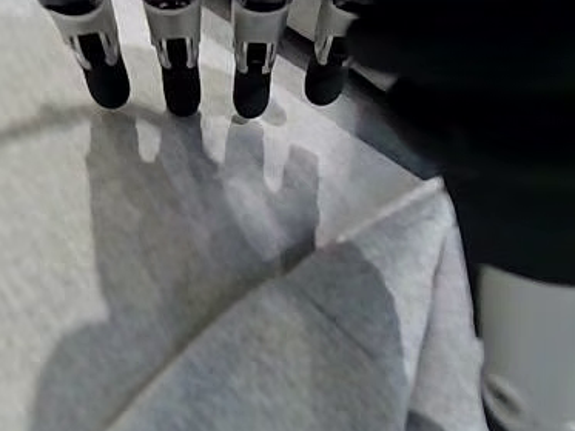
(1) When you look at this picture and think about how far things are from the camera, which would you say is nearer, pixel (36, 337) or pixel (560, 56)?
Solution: Pixel (560, 56), it seems.
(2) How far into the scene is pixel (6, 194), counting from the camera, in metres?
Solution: Approximately 0.121 m.
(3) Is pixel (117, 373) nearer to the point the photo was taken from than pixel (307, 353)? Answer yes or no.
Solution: Yes.
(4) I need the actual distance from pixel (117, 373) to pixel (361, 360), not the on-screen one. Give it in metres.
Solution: About 0.070 m.
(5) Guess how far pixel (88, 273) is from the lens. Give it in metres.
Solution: 0.122 m.
